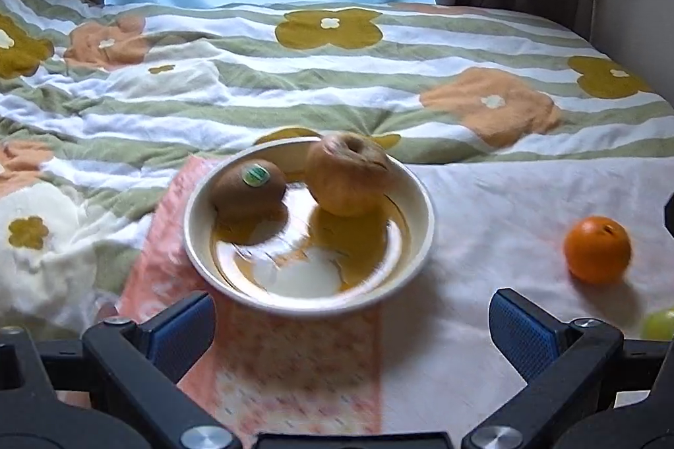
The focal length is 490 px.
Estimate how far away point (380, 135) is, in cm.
89.2
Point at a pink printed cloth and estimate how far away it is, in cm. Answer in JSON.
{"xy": [290, 374], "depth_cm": 30.8}
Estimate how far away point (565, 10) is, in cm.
150.0
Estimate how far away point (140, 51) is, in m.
1.10
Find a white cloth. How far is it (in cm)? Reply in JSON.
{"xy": [494, 203], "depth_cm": 44.9}
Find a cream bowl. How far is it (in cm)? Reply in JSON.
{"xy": [409, 249], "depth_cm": 38.5}
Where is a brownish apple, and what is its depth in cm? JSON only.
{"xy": [349, 173], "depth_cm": 38.3}
